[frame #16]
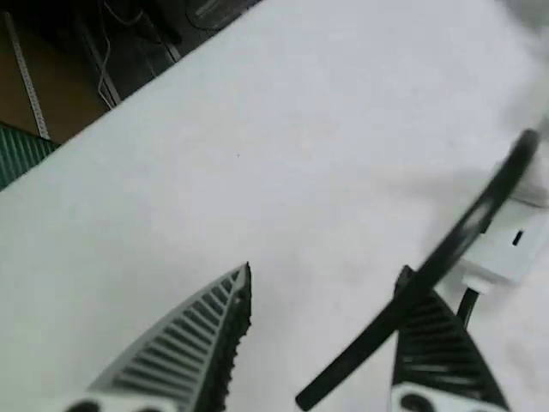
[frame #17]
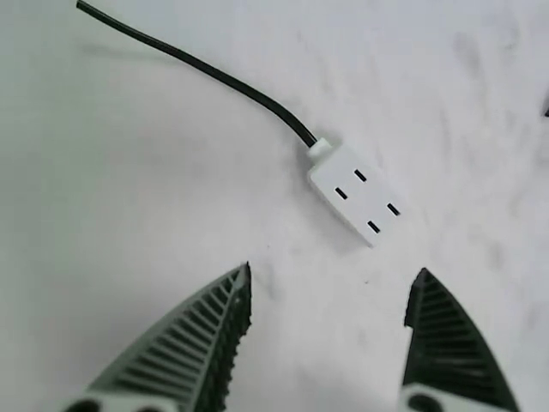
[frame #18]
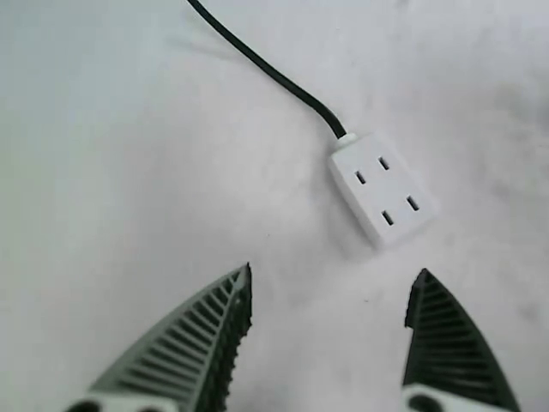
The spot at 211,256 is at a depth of 196 mm.
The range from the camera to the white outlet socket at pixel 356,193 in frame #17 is 188 mm.
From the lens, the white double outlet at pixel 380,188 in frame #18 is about 171 mm away.
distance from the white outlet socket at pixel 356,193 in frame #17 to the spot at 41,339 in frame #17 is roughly 215 mm
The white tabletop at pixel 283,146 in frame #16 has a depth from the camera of 235 mm.
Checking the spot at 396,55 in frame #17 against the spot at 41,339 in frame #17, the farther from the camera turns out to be the spot at 41,339 in frame #17.
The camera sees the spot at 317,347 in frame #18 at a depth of 170 mm.
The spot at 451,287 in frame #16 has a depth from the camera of 185 mm.
